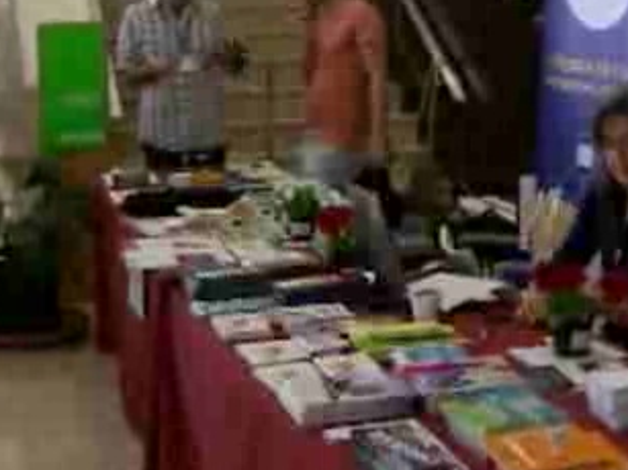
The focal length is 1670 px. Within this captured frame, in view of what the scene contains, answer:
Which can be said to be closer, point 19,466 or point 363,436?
point 363,436

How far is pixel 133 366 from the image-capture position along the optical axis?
4276 mm

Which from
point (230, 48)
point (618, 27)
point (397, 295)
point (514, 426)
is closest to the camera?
point (514, 426)

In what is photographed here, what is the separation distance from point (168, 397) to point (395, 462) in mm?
1454

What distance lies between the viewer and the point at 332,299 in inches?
117

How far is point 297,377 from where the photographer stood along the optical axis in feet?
7.67

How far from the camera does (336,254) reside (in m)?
3.19

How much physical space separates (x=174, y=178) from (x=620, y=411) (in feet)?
8.90

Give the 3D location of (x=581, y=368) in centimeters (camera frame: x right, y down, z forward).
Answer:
(38, 19, 240)

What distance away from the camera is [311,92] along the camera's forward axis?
508 cm

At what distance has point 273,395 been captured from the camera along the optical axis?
2371 millimetres

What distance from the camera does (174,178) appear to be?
466 cm

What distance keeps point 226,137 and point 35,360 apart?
1.06m

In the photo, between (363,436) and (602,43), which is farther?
(602,43)

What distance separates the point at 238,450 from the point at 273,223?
1.16 meters

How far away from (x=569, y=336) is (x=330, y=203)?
1.08 meters

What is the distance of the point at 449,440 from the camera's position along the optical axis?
83.2 inches

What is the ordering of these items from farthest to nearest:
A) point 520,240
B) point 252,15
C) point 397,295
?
point 252,15 > point 520,240 > point 397,295

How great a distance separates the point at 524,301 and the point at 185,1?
3.01 m

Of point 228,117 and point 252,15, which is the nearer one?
point 228,117

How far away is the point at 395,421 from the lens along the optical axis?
2.19 metres

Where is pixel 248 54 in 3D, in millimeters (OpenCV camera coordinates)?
(-267, -738, 6764)

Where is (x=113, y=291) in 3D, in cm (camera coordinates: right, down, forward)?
(-59, 17, 496)
